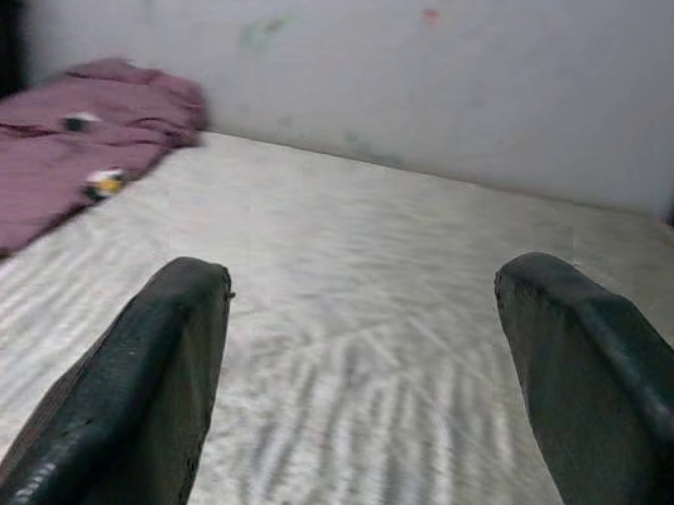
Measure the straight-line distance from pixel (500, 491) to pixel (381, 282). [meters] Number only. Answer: 0.394
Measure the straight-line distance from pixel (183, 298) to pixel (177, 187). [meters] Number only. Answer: 1.072
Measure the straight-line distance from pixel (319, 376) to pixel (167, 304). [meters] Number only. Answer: 0.613
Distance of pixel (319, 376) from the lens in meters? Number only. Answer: 0.668
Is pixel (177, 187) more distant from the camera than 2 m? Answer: No
